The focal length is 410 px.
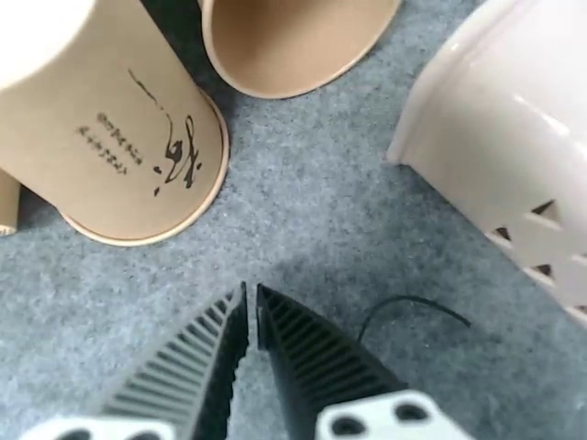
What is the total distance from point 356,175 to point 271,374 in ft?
0.270

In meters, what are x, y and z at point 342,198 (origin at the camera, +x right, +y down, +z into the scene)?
(0.020, -0.009, 0.164)

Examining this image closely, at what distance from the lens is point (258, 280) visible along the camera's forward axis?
0.158 metres

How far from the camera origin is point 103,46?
90 mm

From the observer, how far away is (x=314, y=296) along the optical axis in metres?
0.155

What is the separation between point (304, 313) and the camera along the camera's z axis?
111 millimetres

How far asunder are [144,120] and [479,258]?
12.5 cm

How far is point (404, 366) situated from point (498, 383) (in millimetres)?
32

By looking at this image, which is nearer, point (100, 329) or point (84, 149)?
point (84, 149)

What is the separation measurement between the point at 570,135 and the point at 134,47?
0.105 meters

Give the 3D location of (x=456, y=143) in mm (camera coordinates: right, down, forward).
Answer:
(49, -23, 124)

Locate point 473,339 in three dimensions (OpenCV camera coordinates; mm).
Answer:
(65, 42, 148)

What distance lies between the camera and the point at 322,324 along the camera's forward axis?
106mm

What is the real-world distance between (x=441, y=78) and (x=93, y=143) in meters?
0.091

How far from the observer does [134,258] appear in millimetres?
163

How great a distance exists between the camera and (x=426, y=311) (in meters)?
0.151

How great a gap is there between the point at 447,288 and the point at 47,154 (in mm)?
134

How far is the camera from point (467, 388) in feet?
0.471

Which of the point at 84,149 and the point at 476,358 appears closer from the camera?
the point at 84,149

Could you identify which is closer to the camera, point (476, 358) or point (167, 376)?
point (167, 376)

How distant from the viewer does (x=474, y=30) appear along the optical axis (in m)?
0.099
